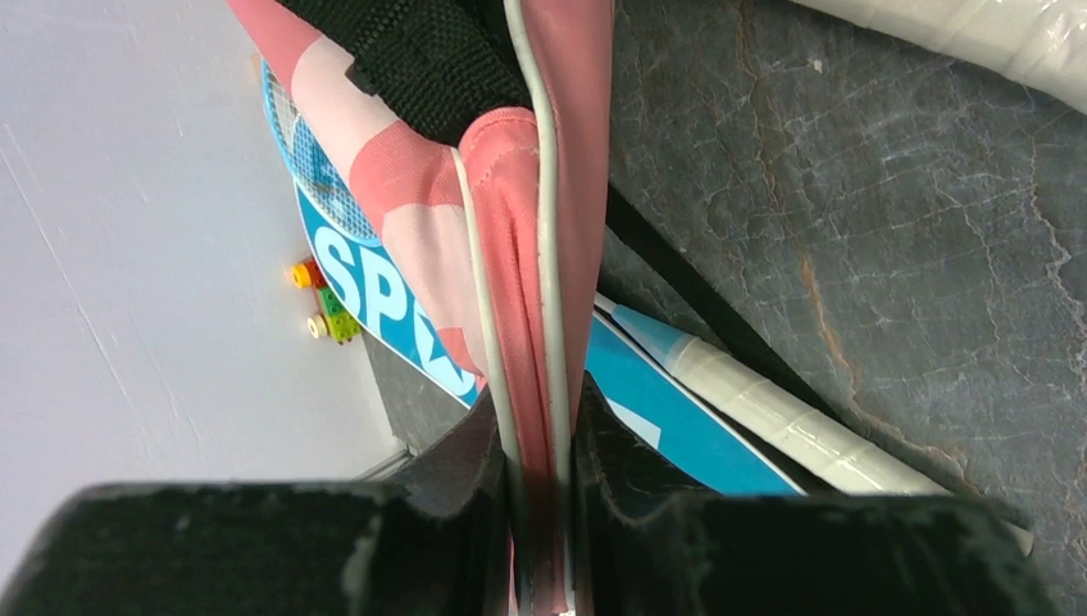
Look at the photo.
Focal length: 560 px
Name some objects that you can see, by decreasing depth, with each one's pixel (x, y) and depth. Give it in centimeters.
- colorful toy block vehicle: [332, 320], 64.1 cm
- black strap: [632, 229], 31.1 cm
- black strap: [440, 66], 9.8 cm

